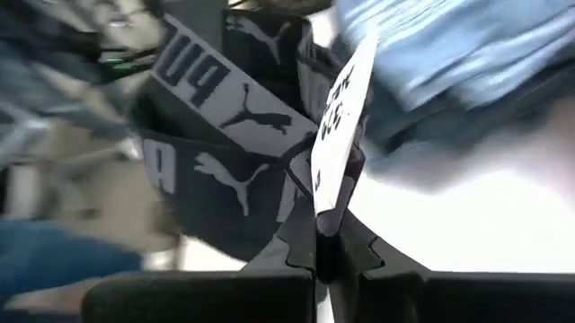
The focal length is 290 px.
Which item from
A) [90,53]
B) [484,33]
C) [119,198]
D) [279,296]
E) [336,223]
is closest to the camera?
[279,296]

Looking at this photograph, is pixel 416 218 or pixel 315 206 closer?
pixel 315 206

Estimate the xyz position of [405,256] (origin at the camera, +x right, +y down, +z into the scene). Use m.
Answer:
(0.026, 0.021, 0.065)

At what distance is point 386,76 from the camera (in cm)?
31.3

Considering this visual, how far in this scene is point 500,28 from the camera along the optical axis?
0.293 meters

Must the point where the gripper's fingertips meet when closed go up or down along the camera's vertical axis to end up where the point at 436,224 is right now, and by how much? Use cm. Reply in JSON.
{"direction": "down", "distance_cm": 6.1}

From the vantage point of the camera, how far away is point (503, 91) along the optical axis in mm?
288

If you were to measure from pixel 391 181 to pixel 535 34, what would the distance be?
22.4 cm

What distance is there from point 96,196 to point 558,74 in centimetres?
201.6

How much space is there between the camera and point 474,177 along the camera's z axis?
386mm

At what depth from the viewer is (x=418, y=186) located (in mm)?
401

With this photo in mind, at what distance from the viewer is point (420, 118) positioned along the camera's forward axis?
1.103 feet

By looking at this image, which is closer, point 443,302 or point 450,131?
point 443,302

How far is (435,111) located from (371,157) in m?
0.122

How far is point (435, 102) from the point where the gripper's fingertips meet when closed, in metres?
0.269

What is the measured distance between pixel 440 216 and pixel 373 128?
14.4 centimetres

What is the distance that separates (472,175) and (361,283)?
402mm

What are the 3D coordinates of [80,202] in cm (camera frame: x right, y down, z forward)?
(-124.6, 23.5, 171.9)

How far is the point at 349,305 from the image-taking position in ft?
0.225

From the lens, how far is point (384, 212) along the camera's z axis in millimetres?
397

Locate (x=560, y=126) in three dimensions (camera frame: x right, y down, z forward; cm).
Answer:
(36.3, -4.8, 38.4)

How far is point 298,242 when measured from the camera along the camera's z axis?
6.9cm

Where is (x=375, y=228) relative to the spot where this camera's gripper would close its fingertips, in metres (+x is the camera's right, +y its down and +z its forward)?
(0.107, 0.069, 0.281)

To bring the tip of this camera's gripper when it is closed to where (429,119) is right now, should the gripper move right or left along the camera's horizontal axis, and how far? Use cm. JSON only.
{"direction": "right", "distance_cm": 15.7}

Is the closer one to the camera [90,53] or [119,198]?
[90,53]

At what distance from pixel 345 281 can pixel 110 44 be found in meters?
0.837

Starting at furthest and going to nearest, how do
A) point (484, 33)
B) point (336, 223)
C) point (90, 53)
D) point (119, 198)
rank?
point (119, 198) → point (90, 53) → point (484, 33) → point (336, 223)
